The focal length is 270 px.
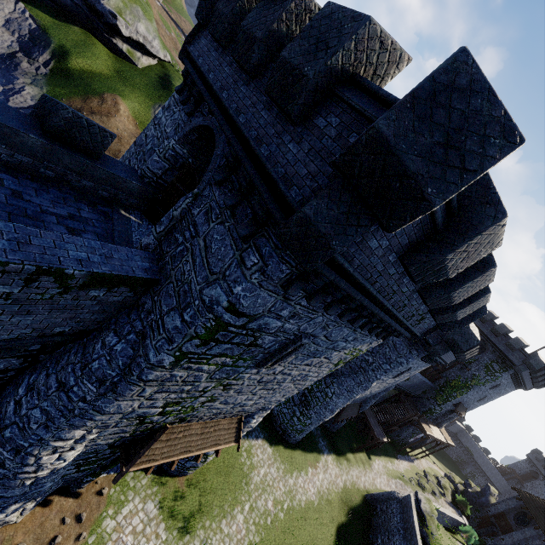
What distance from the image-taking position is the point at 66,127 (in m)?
6.91

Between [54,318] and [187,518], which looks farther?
[187,518]

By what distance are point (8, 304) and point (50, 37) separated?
140 ft

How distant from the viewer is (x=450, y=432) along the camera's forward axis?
2559 inches

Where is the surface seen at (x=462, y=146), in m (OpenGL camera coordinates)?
(2.33, 1.55, -3.33)

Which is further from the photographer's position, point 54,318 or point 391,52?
point 54,318

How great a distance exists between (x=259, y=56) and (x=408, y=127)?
4.63m

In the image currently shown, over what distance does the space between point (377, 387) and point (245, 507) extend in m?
14.8

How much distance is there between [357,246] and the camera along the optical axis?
4.62 meters

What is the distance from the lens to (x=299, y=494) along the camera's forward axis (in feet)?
68.6

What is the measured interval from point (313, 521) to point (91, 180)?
25998mm

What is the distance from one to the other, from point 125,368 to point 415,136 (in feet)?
24.1

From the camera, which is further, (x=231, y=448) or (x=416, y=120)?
(x=231, y=448)

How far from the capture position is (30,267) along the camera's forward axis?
15.0 feet

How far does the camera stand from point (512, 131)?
127 inches

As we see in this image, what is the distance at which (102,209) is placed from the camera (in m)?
8.50

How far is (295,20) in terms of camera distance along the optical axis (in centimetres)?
593

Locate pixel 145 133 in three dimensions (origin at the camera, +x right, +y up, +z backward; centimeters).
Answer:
(-508, 556, -1088)

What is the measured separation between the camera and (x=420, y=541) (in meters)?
20.7

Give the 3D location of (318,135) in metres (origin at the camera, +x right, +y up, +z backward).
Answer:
(0.78, 2.35, -4.68)

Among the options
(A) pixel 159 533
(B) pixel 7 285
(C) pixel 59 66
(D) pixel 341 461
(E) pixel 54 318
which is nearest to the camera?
(B) pixel 7 285

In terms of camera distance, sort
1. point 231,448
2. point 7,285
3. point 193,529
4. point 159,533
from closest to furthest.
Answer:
point 7,285, point 159,533, point 193,529, point 231,448

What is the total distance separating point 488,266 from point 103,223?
10529 millimetres
